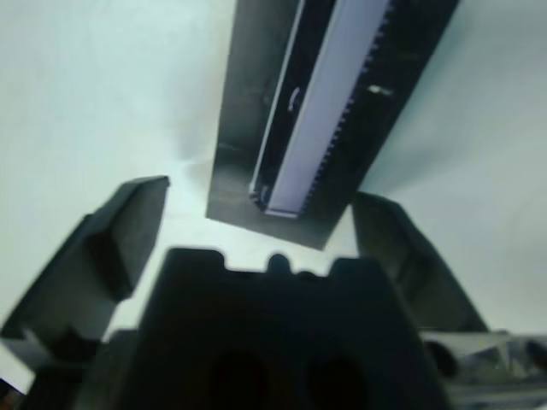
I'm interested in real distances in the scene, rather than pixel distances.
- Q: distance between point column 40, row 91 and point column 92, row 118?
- 1 inch
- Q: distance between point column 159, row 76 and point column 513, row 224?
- 7 inches
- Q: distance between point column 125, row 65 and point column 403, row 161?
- 5 inches
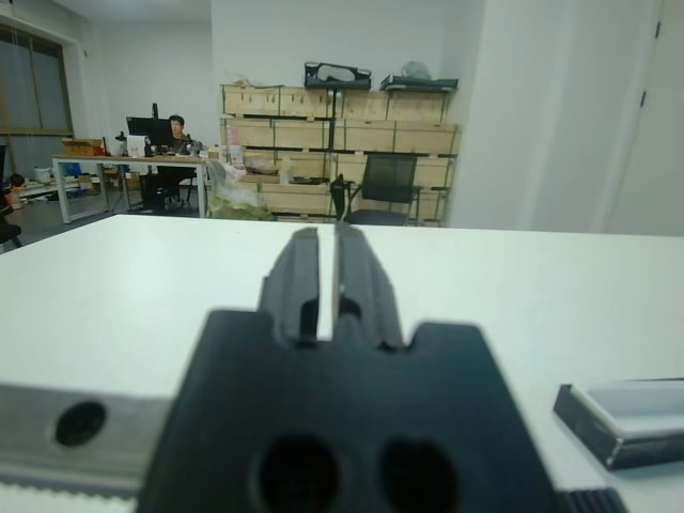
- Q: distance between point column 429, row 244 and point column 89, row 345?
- 21 inches
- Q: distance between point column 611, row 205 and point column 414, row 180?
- 68 inches
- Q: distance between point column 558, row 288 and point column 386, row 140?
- 120 inches
